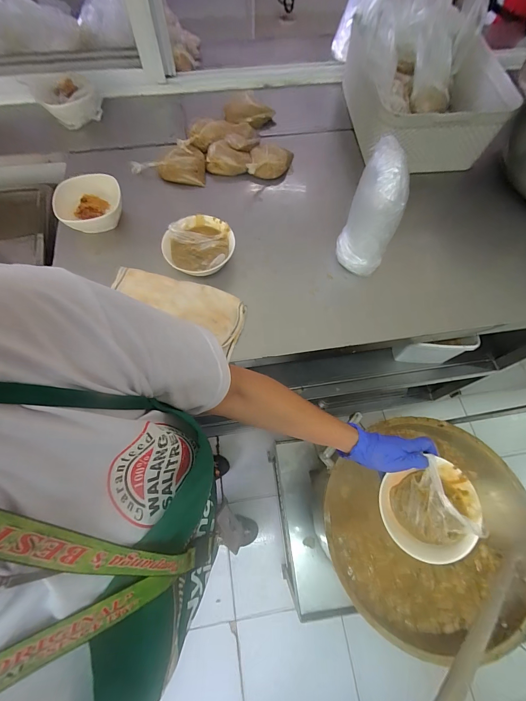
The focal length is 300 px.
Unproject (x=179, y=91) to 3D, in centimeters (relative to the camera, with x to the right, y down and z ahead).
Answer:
(-23.5, -72.4, 85.3)

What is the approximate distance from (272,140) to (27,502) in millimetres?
911

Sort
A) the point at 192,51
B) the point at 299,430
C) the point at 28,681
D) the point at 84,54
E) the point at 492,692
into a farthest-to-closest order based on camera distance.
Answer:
the point at 492,692 → the point at 192,51 → the point at 84,54 → the point at 299,430 → the point at 28,681

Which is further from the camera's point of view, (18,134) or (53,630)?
(18,134)

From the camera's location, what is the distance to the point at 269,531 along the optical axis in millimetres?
1222

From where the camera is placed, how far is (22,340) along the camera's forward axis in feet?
0.533

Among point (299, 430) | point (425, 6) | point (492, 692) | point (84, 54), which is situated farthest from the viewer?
point (492, 692)

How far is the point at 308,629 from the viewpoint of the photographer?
113.1 cm

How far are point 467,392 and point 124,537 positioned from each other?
139.4cm

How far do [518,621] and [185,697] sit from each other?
1177mm

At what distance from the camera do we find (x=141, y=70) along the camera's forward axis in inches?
31.53

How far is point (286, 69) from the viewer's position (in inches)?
34.52

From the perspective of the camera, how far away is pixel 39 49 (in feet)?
2.580

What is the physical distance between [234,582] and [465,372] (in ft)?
3.740

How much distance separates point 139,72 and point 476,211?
36.89 inches

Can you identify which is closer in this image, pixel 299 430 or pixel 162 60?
pixel 299 430

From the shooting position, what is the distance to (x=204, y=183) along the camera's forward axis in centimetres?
72.1

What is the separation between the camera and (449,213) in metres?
0.743

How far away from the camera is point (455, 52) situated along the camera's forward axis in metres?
0.771

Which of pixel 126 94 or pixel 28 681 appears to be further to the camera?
pixel 126 94

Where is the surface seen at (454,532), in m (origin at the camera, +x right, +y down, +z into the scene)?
(0.274, 0.262, 0.425)

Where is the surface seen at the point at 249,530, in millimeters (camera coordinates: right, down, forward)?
(-54, 717, 1165)

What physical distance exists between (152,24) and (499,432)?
2.054 metres
